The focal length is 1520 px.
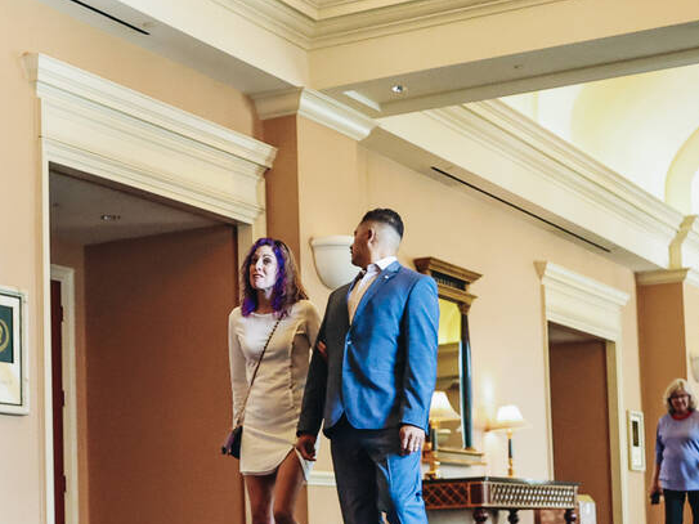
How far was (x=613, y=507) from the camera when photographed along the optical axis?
570 inches

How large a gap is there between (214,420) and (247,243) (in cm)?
111

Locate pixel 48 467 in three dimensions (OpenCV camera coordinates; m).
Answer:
(-1.46, 1.00, 7.31)

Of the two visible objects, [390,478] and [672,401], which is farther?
[672,401]

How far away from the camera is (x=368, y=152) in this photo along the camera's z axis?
10561mm

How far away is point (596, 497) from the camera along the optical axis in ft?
47.9

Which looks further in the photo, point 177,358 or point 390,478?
point 177,358

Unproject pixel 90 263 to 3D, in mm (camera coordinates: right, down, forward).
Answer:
(-1740, 9, 10171)

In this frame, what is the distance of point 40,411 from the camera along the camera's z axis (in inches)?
288

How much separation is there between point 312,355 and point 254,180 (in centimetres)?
432

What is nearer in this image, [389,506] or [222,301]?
[389,506]

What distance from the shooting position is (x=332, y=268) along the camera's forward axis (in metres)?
9.26

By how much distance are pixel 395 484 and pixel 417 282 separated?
65 cm

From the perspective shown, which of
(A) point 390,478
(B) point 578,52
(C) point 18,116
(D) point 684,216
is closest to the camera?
(A) point 390,478

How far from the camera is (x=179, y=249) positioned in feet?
31.6

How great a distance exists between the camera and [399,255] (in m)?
10.6

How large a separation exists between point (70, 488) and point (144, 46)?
307cm

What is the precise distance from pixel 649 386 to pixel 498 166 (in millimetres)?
4476

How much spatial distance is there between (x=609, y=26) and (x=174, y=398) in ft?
11.5

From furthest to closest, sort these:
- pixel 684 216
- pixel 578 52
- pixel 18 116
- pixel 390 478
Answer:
pixel 684 216
pixel 578 52
pixel 18 116
pixel 390 478

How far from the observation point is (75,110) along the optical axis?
7.72 m

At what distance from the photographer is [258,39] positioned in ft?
29.2

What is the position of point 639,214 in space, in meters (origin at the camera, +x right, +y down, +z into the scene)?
(2.73, -0.45, 14.47)
